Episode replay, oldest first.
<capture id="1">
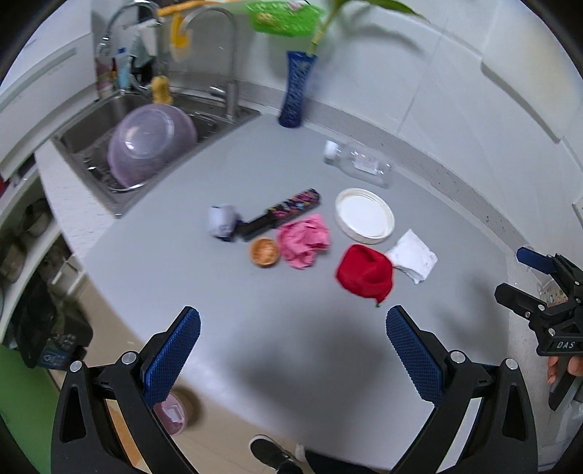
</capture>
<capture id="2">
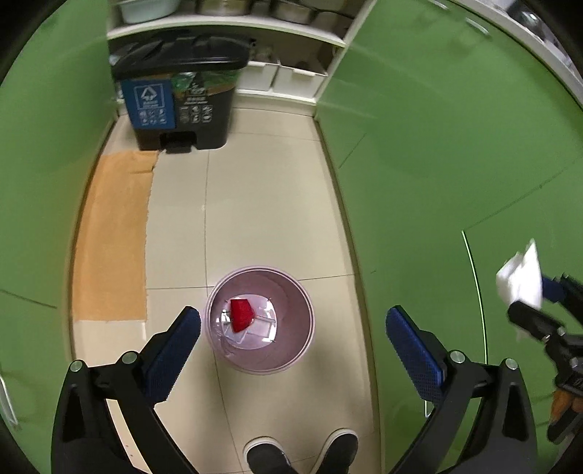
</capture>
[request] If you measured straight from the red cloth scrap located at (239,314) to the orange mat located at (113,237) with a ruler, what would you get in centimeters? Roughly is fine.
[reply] 46 cm
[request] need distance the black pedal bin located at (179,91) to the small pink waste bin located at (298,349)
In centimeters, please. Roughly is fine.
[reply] 72 cm
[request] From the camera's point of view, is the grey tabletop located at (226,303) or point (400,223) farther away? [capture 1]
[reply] point (400,223)
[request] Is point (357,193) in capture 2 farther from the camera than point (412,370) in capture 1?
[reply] yes
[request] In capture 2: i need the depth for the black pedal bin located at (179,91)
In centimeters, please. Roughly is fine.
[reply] 45 cm
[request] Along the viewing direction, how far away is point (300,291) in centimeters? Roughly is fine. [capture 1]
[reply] 26 cm
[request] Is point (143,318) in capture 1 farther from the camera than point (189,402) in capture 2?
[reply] no
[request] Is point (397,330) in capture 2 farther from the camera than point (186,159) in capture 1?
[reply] no
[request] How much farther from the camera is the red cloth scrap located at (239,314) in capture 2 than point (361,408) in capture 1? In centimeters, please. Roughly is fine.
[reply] 33 cm
